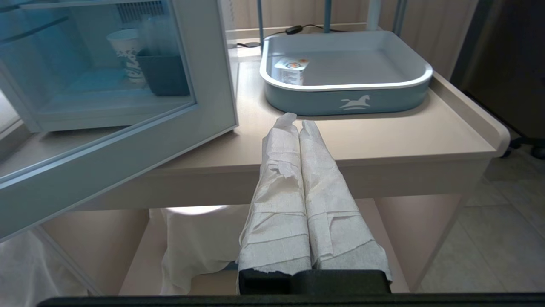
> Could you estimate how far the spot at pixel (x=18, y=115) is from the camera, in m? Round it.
0.54
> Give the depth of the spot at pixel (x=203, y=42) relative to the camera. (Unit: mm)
392
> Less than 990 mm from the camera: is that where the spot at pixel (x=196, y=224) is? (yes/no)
Yes
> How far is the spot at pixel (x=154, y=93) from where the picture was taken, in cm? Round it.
51
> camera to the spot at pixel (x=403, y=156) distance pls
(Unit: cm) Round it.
44
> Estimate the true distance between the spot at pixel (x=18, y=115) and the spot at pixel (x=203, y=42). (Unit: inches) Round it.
17
